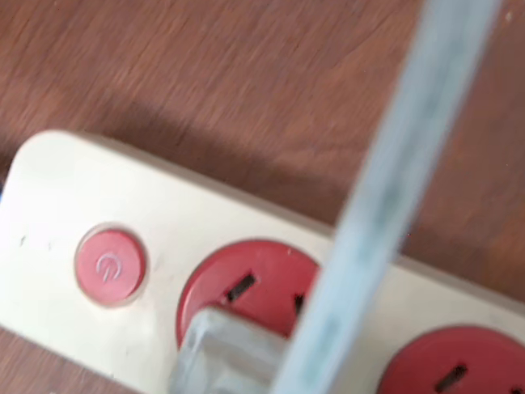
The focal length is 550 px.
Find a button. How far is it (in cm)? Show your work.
Position in the image: (112, 263)
Endpoints: (74, 268), (146, 268)
Span in the image = 146 - 74 = 72 px
Physical span ≈ 1.7 cm
Distance = focal length × physical span / span in the image = 550 × 1.7 / 72 = 13.0 cm
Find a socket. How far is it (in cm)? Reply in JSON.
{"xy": [249, 279], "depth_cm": 11.7}
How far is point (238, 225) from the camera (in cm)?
12.1
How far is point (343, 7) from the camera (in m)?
0.149
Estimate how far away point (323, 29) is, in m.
0.149
